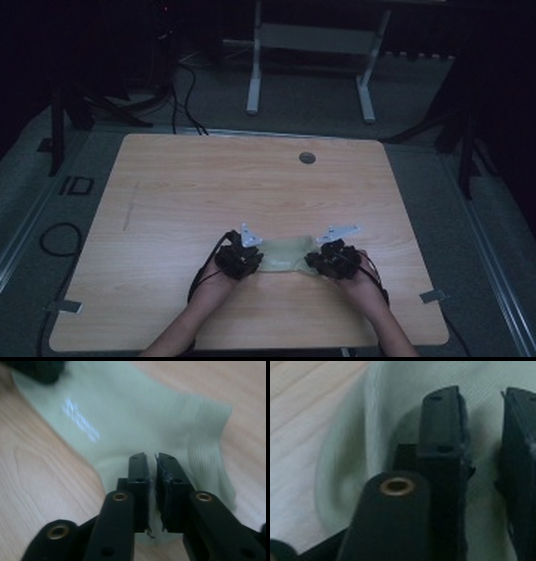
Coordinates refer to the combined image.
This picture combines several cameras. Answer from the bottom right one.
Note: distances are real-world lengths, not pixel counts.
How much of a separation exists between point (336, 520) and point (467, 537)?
0.100 feet

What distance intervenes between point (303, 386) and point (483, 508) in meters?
0.068

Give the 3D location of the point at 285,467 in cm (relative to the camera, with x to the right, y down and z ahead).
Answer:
(-3.2, 0.1, 12.0)

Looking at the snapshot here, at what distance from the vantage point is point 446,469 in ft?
0.239

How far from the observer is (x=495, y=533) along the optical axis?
9.2 centimetres

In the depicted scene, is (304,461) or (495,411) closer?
(495,411)

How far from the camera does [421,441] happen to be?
0.254 feet

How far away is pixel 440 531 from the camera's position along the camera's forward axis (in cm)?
7.7

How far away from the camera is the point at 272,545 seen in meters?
0.065

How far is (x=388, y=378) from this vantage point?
99 millimetres

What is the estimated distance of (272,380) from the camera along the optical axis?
0.422ft

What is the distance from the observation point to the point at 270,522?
116 mm

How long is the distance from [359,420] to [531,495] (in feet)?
0.159

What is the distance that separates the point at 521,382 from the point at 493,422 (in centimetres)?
1.3

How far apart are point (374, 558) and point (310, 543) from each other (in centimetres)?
5.2

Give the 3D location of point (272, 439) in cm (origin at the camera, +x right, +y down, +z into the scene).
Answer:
(-3.7, -0.7, 12.3)

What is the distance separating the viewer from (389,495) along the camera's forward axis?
0.069 m

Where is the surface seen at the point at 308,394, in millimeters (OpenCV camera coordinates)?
(-28, -21, 126)

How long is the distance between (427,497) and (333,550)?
0.059ft
